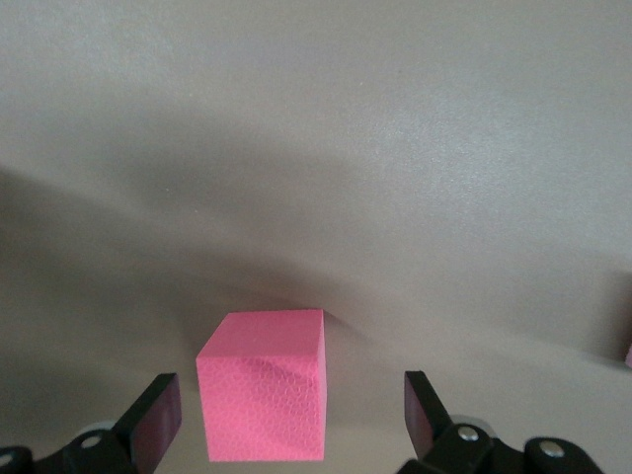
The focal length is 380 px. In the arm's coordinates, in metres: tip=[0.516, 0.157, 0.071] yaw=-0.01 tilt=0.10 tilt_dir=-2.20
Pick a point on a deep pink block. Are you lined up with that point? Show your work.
Deep pink block: at (262, 379)
Spot straight below the gripper: (298, 351)
Offset right in the picture ≈ -0.017 m
Offset up in the picture ≈ -0.011 m
Picture right, in the arm's axes = (cos(yaw), sin(yaw)) = (cos(-0.01), sin(-0.01)) = (1.000, -0.010)
Picture up, in the arm's axes = (-sin(yaw), cos(yaw)) = (0.010, 1.000)
Move = offset right × picture right + offset up × picture up = -0.017 × (1.000, -0.010) + (-0.011) × (0.010, 1.000) = (-0.017, -0.011) m
Target = tip + move = (0.516, 0.157) + (-0.017, -0.011) = (0.499, 0.146) m
Length of the move = √((-0.017)² + (-0.011)²) = 0.02025 m
Lined up (within 0.02 m)? 0.02025 ≥ 0.02, so no
